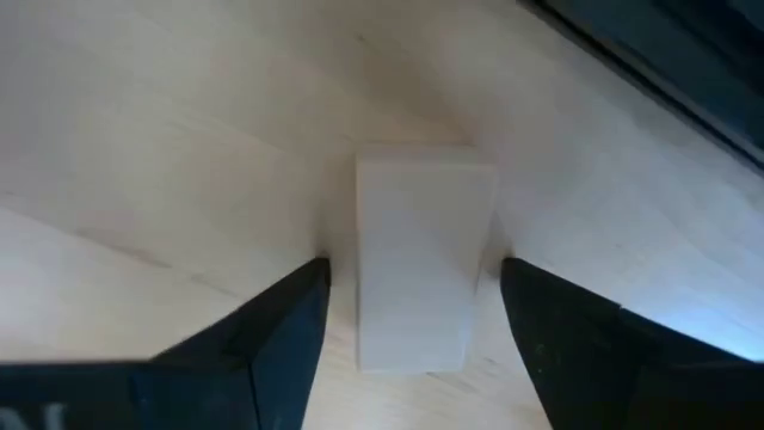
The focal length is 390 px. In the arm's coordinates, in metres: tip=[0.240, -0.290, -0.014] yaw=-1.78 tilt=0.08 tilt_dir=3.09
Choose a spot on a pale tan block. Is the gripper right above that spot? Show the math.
Pale tan block: pixel (425, 258)
Where the gripper would land: (418, 281)
Gap right in the picture ≈ 0.001 m
Gap up in the picture ≈ 0.011 m
Picture right, in the arm's axes = (cos(yaw), sin(yaw)) = (cos(-1.78), sin(-1.78)) = (-0.208, -0.978)
Picture up, in the arm's axes = (-sin(yaw), cos(yaw)) = (0.978, -0.208)
Move = gap right × picture right + gap up × picture up = 0.001 × (-0.208, -0.978) + 0.011 × (0.978, -0.208) = (0.011, -0.003) m
New position = tip + move = (0.240, -0.290) + (0.011, -0.003) = (0.251, -0.293) m
Length of the move = √(0.011² + (-0.003)²) = 0.011 m
Lined up (within 0.02 m)? 0.011 < 0.02, so yes
